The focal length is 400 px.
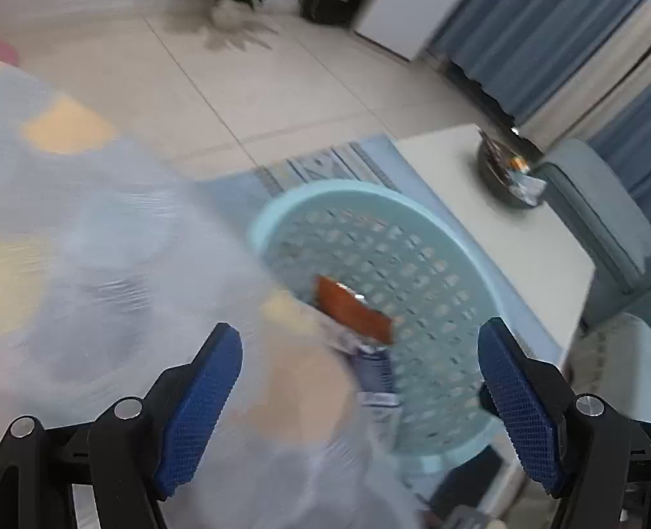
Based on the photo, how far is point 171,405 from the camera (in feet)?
0.269

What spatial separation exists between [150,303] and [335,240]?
0.288 meters

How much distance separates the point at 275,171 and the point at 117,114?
29.82 inches

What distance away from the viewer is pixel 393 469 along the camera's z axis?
150 mm

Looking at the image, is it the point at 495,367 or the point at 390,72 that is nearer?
the point at 495,367

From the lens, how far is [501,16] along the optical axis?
205.6 centimetres

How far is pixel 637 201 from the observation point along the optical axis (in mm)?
2029

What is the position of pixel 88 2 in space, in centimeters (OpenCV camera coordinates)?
(-100.5, -101.6, 115.1)

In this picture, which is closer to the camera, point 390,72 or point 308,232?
point 308,232

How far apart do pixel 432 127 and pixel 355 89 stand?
48.2 centimetres

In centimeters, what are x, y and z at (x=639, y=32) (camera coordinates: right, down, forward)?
(186.8, -136.0, 152.4)

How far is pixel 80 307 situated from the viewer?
0.410 feet

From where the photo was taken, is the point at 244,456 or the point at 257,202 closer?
the point at 244,456

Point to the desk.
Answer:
(5, 218)

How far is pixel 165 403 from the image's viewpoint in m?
0.083

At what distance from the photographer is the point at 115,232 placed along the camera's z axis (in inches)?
5.71

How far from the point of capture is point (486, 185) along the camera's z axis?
1.034 metres

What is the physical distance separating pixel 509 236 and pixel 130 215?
974 millimetres
